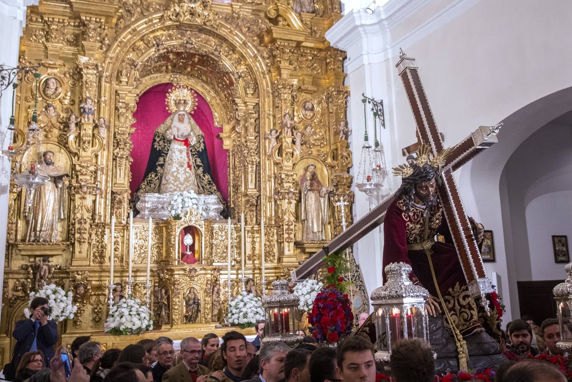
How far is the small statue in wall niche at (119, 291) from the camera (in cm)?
1046.1
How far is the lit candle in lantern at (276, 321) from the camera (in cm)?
516.4
